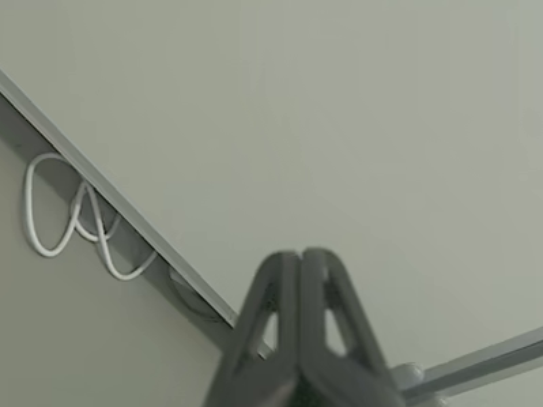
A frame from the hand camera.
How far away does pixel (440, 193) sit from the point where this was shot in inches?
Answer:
approx. 29.6 inches
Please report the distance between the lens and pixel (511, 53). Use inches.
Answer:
approx. 25.7 inches
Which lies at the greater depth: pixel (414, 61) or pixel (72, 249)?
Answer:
pixel (72, 249)
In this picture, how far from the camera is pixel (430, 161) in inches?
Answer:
approx. 28.8 inches
